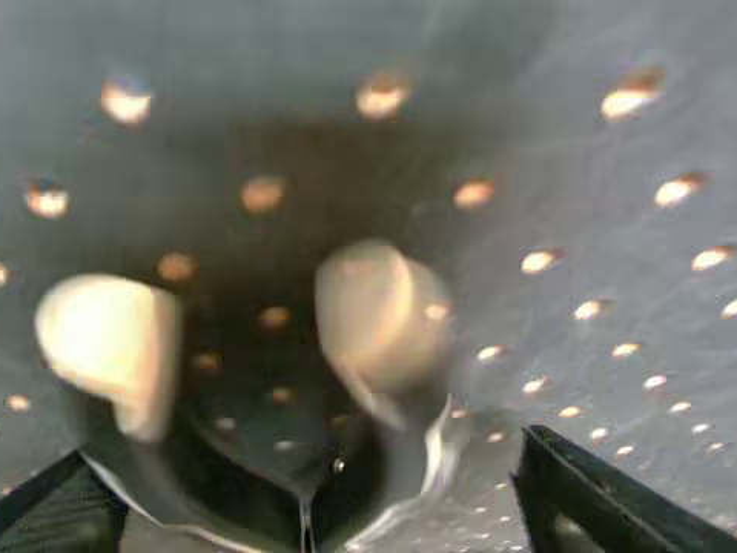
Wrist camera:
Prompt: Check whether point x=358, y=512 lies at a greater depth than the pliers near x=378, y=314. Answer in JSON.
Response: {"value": true}

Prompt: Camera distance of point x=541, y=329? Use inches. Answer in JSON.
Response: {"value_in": 3.7}

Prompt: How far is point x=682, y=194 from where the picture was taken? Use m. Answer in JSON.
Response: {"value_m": 0.074}

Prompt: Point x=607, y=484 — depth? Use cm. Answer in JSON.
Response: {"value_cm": 7.4}

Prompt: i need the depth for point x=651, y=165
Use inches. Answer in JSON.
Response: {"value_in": 2.7}

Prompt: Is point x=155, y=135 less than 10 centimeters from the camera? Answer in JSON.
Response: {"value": true}

